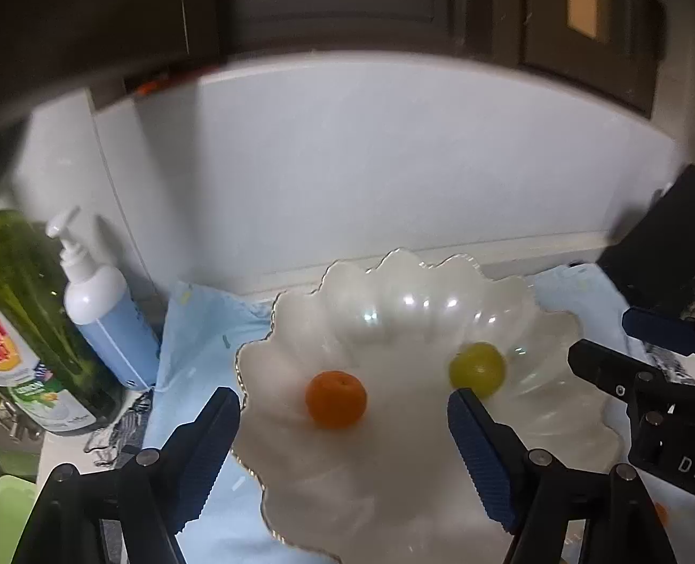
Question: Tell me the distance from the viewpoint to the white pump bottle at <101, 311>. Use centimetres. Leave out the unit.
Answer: 19.8

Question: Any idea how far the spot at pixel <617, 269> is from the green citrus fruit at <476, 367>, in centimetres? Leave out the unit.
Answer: 32.1

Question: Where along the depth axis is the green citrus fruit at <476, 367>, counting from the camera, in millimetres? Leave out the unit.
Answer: 231

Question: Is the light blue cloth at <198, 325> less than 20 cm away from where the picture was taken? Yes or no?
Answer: No

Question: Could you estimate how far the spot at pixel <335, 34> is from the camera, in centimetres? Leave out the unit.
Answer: 28.8

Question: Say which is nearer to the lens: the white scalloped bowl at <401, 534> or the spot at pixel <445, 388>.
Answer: white scalloped bowl at <401, 534>

